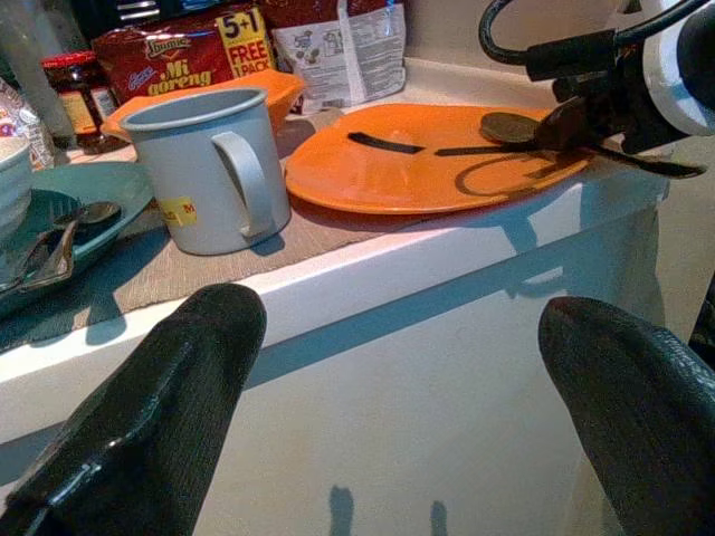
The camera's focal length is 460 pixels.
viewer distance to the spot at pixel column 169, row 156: 233 millimeters
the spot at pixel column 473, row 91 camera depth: 461 millimeters
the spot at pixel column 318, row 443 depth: 325 millimeters
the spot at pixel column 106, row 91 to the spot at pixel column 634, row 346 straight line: 587 millimeters
